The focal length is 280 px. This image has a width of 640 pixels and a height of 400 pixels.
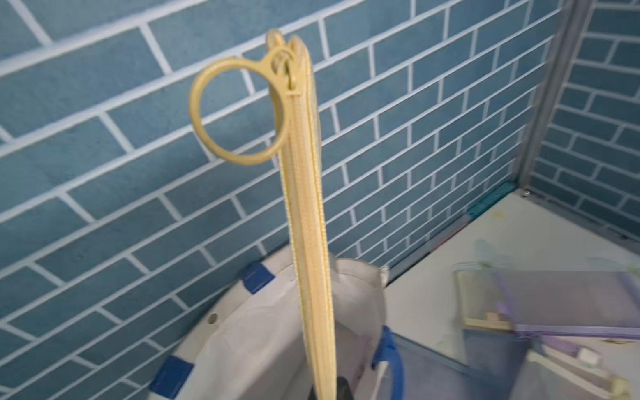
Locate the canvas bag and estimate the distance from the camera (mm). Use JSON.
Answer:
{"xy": [252, 366], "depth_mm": 364}

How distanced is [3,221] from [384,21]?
0.417m

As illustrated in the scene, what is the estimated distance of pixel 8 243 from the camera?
254mm

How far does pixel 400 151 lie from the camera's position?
0.457 metres

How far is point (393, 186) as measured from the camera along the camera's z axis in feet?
1.609

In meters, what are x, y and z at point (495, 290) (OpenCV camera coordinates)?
(0.338, 0.163, 0.508)

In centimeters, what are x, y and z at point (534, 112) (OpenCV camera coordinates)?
(47.7, -18.0, 61.0)

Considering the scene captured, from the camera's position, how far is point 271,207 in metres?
0.376

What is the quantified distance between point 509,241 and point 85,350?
0.741m

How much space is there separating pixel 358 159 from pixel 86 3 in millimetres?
312

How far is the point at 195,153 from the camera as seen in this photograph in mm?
298

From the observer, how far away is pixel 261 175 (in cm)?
34.8

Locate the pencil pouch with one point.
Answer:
[308, 217]

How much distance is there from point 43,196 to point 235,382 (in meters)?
0.276

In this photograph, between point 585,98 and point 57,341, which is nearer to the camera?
point 57,341

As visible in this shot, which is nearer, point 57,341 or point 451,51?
point 57,341

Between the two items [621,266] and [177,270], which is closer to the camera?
[177,270]

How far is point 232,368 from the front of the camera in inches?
13.35

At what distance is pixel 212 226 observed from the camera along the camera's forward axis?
1.133 feet
